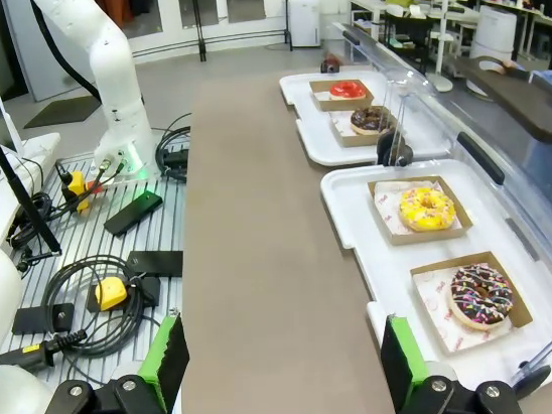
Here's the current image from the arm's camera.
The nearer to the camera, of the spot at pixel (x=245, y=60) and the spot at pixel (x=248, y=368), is the spot at pixel (x=248, y=368).
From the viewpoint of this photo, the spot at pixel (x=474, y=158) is 377 mm away.
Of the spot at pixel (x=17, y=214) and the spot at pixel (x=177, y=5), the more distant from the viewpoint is the spot at pixel (x=177, y=5).
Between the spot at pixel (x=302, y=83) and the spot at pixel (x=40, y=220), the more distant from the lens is the spot at pixel (x=302, y=83).
